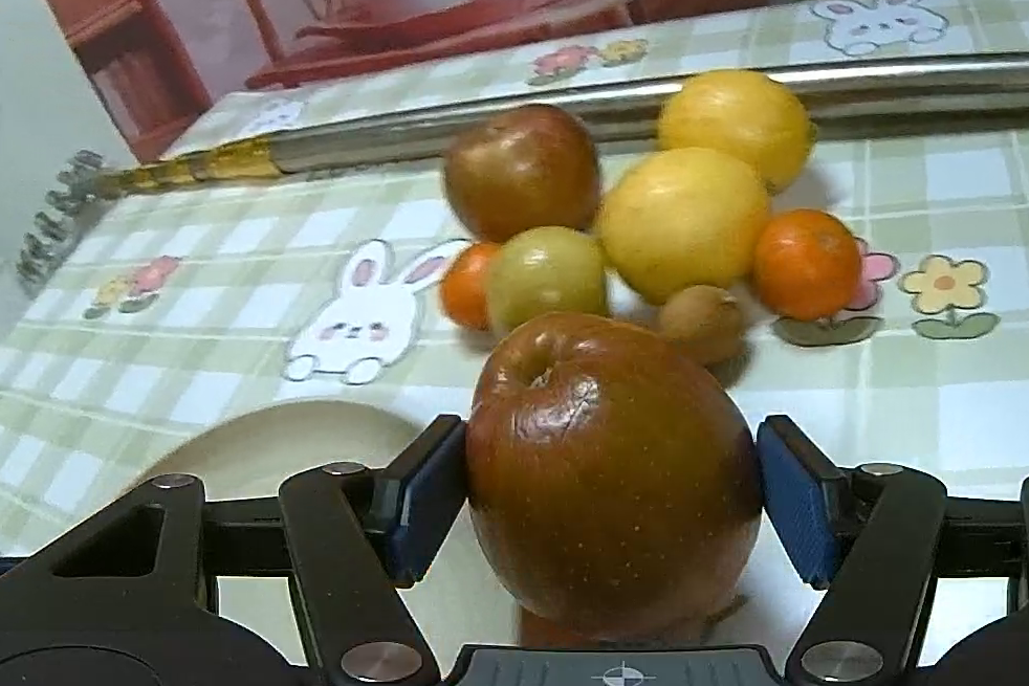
Suppose the big yellow fruit at (681, 219) and the red apple at (611, 460) were shifted, keeping their distances from the camera, so it looked straight through both. Which would be in front, the red apple at (611, 460) or the big yellow fruit at (681, 219)? the red apple
If the picture were flipped upside down, would the big yellow fruit at (681, 219) be above the red apple at (611, 460)? no
